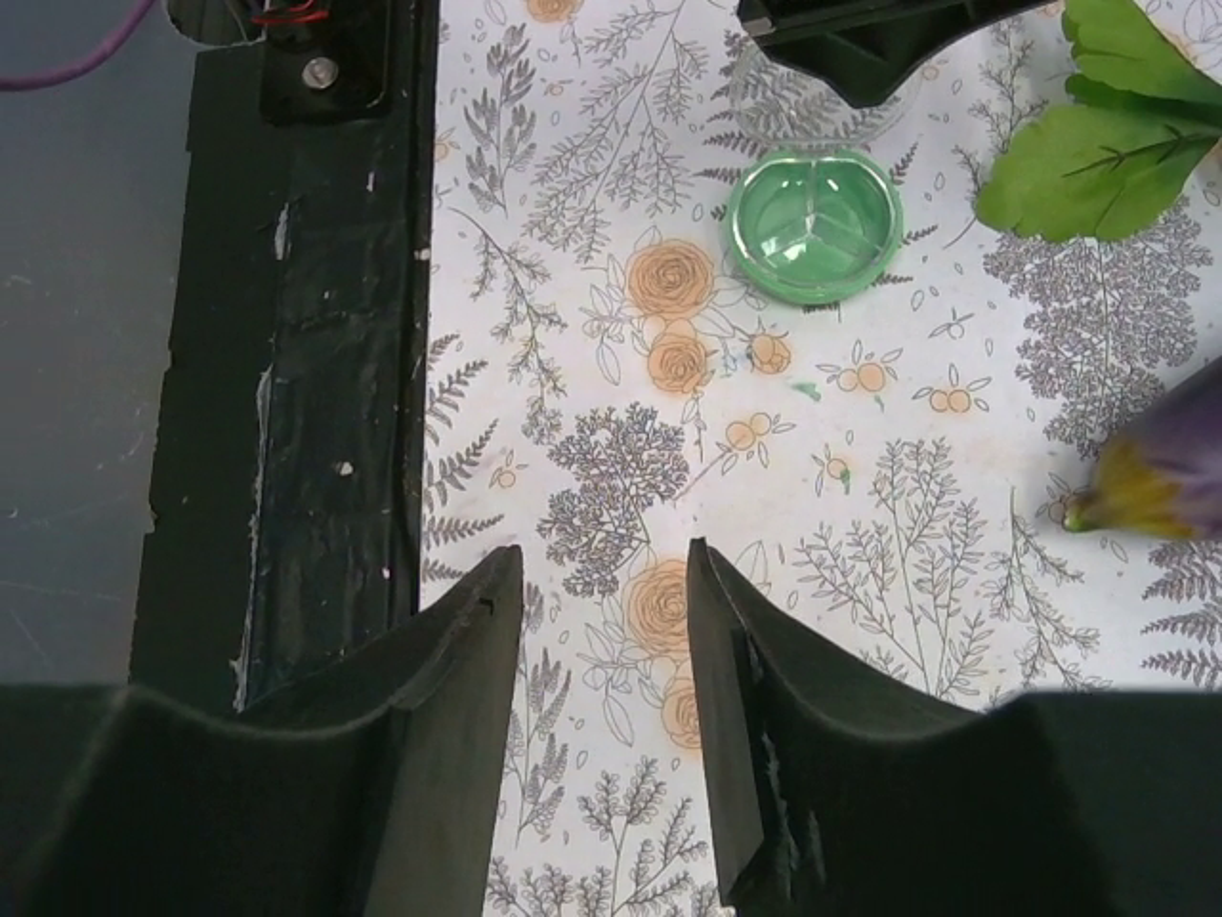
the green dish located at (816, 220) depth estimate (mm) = 331
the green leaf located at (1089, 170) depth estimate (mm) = 316
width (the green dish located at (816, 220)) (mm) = 71
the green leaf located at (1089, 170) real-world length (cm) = 7.4
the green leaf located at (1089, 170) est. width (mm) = 51
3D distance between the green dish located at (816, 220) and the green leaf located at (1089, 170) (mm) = 115
